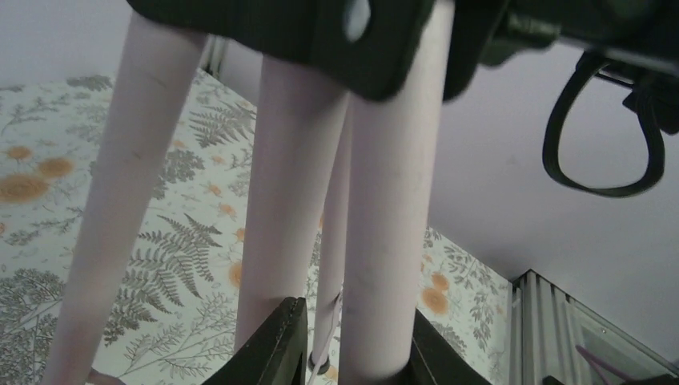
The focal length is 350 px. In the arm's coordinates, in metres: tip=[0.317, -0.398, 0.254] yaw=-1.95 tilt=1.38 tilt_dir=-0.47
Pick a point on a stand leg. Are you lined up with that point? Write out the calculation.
Stand leg: at (395, 124)
Going straight down, the gripper lands: below the image
Offset right in the image: about -0.018 m
Offset up in the image: about -0.008 m (measured parallel to the ground, though from here the point appears above the landing spot)
Image right, in the arm's axes = (cos(yaw), sin(yaw)) = (cos(-1.95), sin(-1.95)) = (-0.370, -0.929)
Image up, in the arm's axes = (-sin(yaw), cos(yaw)) = (0.929, -0.370)
Move = offset right * image right + offset up * image up = -0.018 * (-0.370, -0.929) + (-0.008) * (0.929, -0.370) = (-0.001, 0.020) m
Target = tip + move = (0.317, -0.398) + (-0.001, 0.020) = (0.316, -0.378) m
Distance to move = sqrt((-0.001)^2 + 0.020^2) = 0.02002 m
Lined up (within 0.02 m)? 0.02002 >= 0.02, so no
